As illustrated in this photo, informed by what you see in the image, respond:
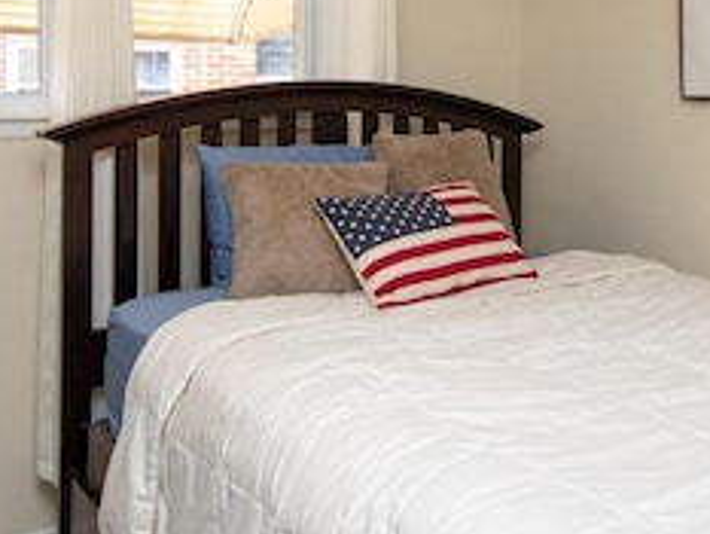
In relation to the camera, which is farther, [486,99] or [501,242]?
[486,99]

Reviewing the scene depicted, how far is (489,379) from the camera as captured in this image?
1.79m

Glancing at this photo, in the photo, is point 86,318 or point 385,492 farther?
point 86,318

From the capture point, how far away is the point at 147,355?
7.29ft

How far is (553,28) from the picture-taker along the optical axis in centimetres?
351

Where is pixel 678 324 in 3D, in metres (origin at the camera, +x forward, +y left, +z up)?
(2.15, -0.76, -0.13)

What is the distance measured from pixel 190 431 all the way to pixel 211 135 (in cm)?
113

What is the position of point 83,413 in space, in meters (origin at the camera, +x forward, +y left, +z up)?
(2.65, 0.70, -0.37)

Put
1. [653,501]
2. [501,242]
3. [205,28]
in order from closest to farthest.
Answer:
[653,501], [501,242], [205,28]

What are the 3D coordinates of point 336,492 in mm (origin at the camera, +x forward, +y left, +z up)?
(1486, 19, -329)

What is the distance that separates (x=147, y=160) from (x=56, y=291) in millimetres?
469

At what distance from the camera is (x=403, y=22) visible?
133 inches

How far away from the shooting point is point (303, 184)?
2574mm

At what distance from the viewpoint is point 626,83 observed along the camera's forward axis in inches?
127

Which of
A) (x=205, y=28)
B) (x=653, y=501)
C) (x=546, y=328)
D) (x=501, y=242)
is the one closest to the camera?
(x=653, y=501)

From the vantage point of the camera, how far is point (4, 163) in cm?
271

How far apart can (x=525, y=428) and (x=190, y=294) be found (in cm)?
125

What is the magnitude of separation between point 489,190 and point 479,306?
2.11 ft

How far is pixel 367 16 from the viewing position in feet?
10.1

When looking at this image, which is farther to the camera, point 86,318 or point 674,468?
point 86,318

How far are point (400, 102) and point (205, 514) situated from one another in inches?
65.0

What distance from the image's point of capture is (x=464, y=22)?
3508 mm

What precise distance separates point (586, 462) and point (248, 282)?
123 cm
